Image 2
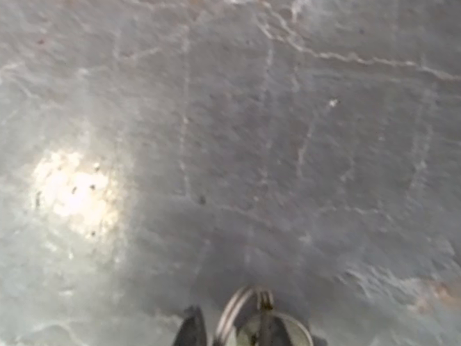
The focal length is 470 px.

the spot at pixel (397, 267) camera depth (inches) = 4.2
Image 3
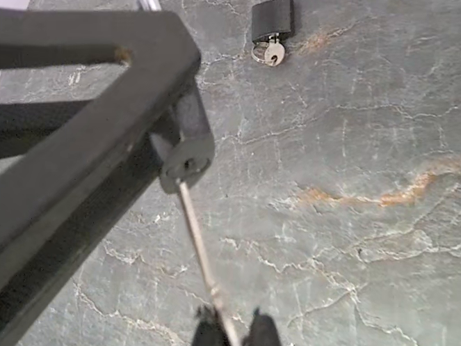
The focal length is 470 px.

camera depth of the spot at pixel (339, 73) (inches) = 11.9
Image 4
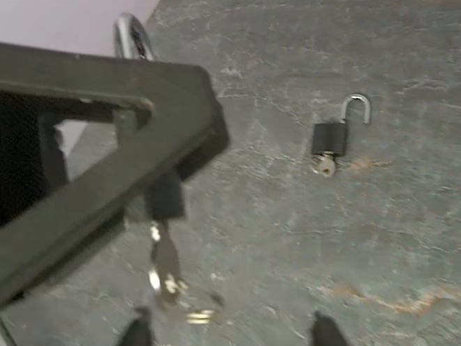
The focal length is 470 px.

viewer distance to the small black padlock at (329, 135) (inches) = 17.5
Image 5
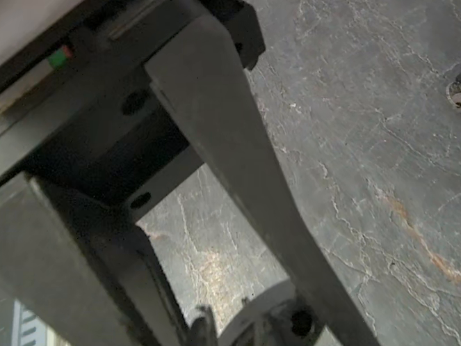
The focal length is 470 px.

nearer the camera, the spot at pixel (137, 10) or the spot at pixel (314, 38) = spot at pixel (137, 10)
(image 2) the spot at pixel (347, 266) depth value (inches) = 4.2
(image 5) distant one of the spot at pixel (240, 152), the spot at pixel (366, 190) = spot at pixel (366, 190)
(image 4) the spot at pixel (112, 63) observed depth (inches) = 4.5
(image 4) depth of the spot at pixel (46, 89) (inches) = 4.4
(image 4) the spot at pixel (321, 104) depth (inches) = 18.5
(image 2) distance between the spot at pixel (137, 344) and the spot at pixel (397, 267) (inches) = 2.4
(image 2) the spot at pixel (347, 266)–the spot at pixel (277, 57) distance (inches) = 1.8
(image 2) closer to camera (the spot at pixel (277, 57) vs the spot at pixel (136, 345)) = spot at pixel (277, 57)
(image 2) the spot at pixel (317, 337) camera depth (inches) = 4.5
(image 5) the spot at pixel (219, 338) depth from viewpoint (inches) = 4.1
